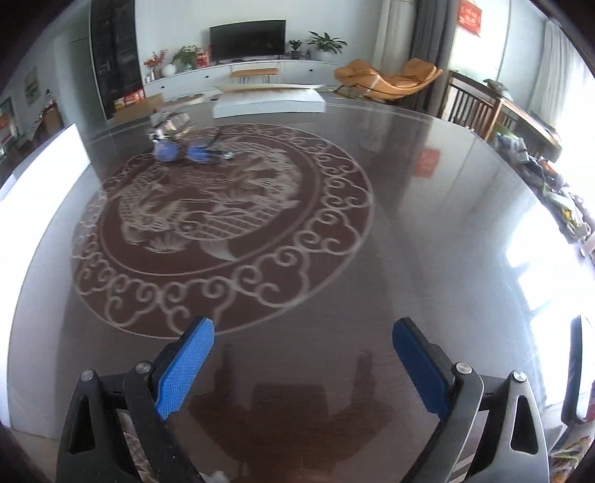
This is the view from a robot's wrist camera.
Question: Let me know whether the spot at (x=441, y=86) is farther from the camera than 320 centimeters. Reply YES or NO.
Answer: NO.

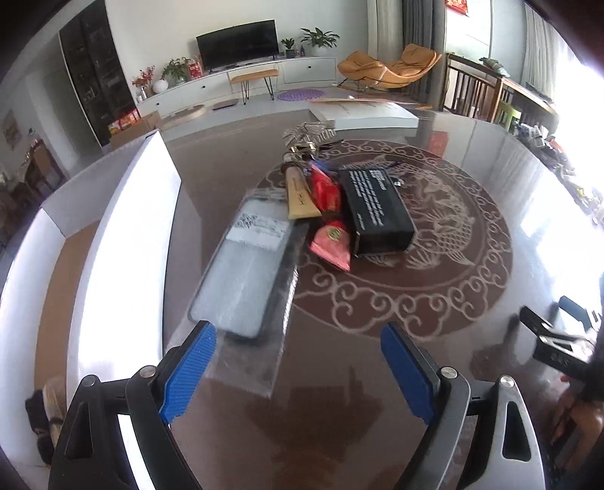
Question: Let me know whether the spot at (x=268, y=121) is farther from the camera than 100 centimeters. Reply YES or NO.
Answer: NO.

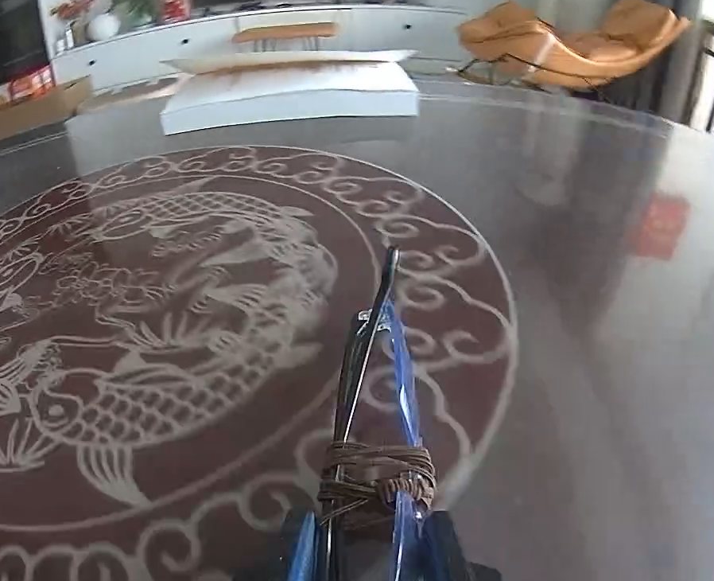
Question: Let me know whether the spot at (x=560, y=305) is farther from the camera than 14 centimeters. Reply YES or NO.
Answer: YES.

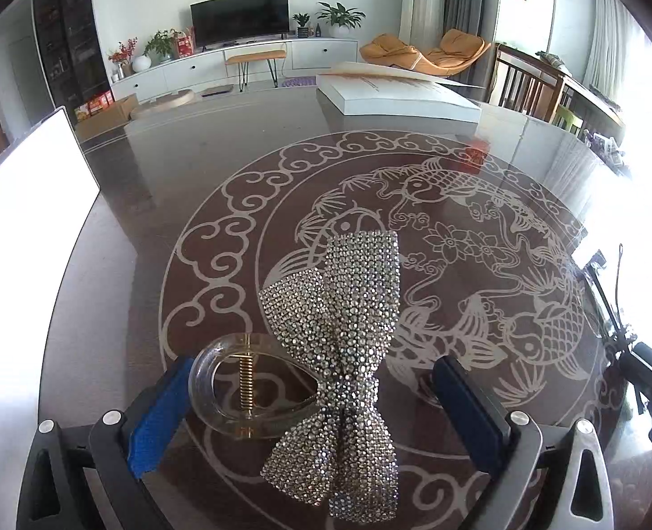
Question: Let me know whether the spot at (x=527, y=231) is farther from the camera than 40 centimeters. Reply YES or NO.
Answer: NO.

